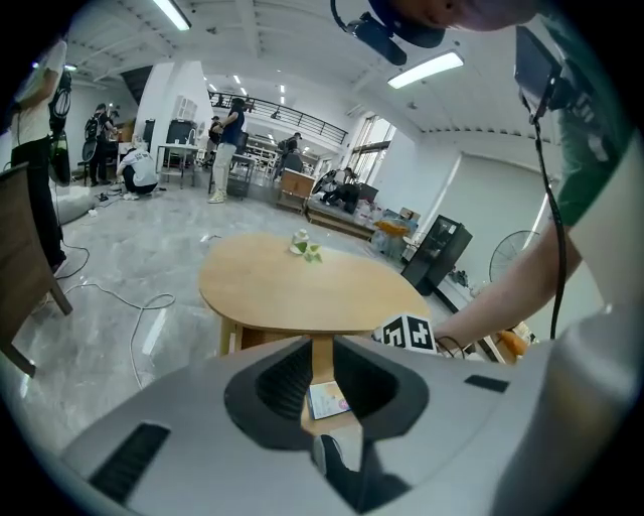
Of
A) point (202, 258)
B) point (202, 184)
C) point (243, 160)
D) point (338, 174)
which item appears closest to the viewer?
point (202, 258)

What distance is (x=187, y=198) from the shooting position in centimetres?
188.4

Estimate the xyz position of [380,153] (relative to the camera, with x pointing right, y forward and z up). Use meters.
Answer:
(2.108, 4.423, 3.618)

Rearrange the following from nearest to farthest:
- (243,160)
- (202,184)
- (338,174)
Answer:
(243,160) < (202,184) < (338,174)

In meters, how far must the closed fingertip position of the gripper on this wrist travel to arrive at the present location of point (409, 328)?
0.164

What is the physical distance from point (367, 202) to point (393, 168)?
1368mm

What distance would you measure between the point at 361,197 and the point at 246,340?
13.224 feet

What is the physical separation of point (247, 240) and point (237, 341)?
1.310 feet

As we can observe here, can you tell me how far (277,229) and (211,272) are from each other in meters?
1.729

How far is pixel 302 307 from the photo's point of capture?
1.298ft

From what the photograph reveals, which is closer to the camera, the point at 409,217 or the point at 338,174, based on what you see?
the point at 409,217

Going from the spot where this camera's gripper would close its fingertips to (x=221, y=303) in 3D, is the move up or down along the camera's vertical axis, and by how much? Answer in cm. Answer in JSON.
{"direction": "down", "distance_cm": 5.0}

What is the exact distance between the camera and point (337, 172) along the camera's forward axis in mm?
3654

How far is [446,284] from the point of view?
203.2 cm

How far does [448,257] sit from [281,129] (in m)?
7.237

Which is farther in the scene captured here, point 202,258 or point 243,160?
point 243,160

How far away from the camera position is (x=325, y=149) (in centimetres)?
579.3

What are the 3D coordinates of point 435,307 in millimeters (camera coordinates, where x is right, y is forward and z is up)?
(1646, 1807, -703)

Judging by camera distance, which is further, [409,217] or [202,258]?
[409,217]

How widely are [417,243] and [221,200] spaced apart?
374.1 cm

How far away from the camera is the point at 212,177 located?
7.480ft

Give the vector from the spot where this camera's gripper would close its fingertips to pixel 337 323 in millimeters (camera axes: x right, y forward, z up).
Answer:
(41, 283, -122)

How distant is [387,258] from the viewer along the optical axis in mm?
2858

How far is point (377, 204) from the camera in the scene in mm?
4078

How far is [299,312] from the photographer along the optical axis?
0.376 meters

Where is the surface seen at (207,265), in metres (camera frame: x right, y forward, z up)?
(-0.324, 0.383, -0.020)

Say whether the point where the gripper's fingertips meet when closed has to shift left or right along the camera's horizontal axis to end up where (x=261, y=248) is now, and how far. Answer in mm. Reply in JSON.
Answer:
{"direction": "left", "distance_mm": 237}
